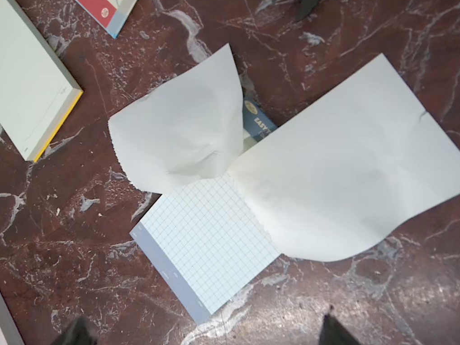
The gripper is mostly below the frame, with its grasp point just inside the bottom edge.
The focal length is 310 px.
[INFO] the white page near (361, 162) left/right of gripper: right
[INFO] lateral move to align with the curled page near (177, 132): left: 0.8 inches
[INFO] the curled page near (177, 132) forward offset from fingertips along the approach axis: 6.1 inches
